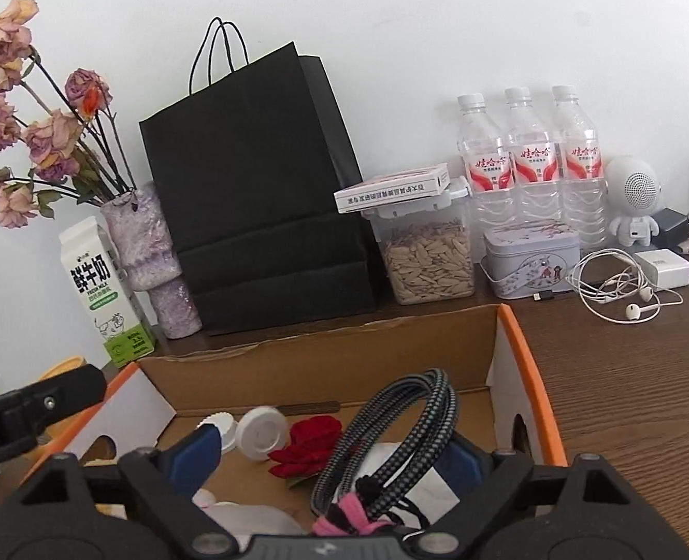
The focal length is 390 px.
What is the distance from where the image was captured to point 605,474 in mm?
66

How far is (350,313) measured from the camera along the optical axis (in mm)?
464

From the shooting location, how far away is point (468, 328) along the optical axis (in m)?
0.253

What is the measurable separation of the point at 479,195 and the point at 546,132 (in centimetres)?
12.4

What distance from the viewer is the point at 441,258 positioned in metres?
0.414

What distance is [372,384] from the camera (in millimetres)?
285

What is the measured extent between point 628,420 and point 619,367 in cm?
6.0

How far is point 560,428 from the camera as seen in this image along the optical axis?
212 mm

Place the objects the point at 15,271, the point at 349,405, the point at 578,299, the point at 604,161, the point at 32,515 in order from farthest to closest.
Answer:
the point at 15,271
the point at 604,161
the point at 578,299
the point at 349,405
the point at 32,515

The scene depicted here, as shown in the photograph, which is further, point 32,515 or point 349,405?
point 349,405

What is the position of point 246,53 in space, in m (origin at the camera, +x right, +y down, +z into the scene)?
(-0.132, -0.331, 0.473)

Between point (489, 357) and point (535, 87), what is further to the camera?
point (535, 87)

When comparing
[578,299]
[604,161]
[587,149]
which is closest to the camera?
[578,299]

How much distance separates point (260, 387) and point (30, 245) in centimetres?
83.7

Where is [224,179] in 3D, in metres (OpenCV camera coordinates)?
(-0.145, -0.127, 0.449)

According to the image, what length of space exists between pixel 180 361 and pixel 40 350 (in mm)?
951

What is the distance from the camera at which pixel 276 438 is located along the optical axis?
0.259m

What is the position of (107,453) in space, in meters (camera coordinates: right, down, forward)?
(-0.200, 0.139, 0.255)

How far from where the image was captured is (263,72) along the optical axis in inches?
15.17

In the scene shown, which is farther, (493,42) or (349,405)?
(493,42)

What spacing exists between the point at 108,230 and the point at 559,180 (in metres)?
0.627

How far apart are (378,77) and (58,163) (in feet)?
1.416

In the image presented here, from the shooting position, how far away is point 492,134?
428 mm
